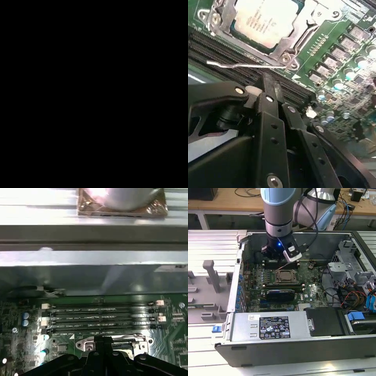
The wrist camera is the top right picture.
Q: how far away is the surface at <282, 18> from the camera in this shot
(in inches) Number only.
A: 6.3
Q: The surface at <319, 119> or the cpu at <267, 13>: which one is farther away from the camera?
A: surface at <319, 119>
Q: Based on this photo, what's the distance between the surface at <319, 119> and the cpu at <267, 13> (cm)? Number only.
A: 13.7
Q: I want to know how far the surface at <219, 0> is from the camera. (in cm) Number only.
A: 15.4
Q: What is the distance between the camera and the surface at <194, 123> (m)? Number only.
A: 0.088
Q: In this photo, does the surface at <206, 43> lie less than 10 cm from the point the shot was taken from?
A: No
